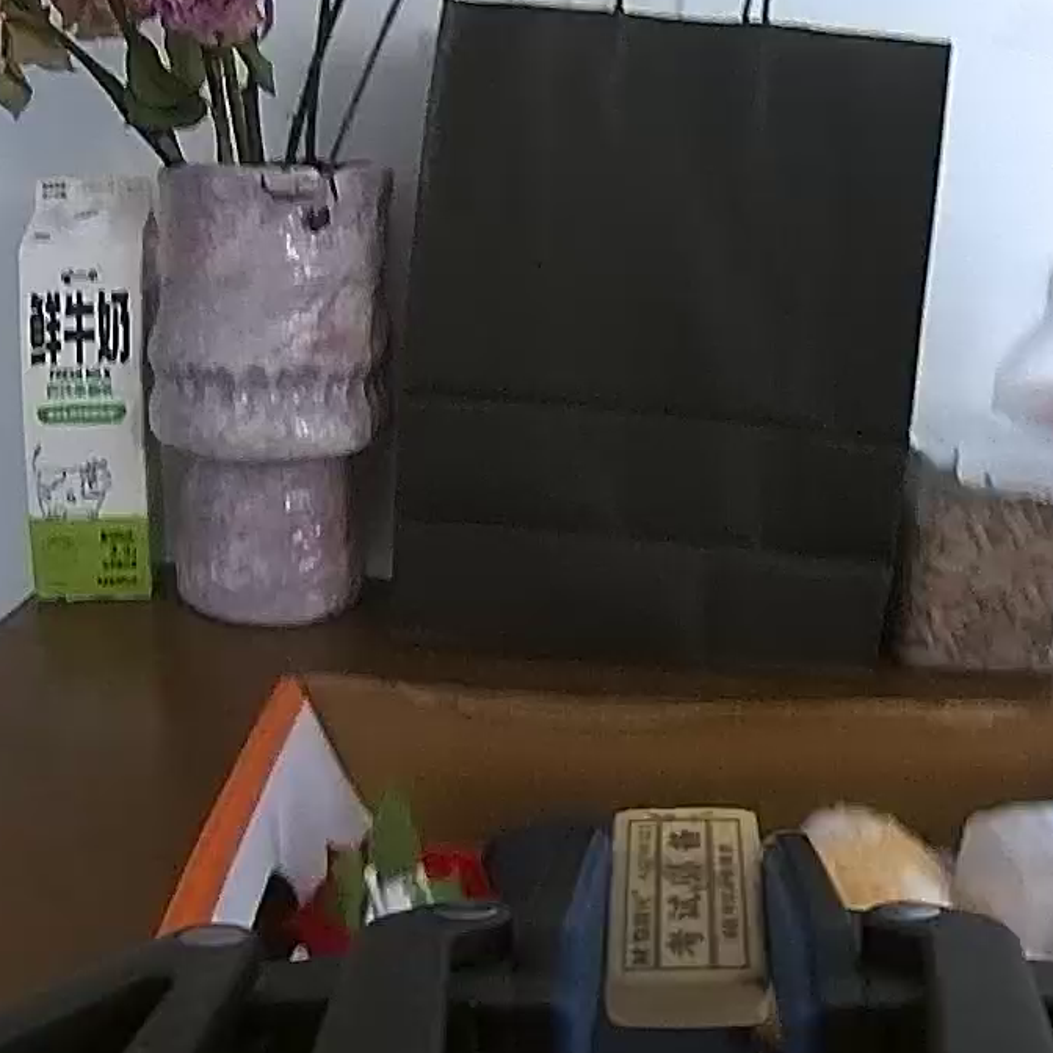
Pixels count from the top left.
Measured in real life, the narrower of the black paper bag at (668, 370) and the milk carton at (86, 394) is the milk carton.
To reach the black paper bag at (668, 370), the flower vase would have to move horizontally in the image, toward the right.
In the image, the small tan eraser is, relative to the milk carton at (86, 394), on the right.
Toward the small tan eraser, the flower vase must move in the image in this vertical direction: down.
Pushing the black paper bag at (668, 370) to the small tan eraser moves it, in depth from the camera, closer
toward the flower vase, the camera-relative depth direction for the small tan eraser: farther
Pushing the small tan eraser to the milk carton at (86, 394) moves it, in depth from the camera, farther
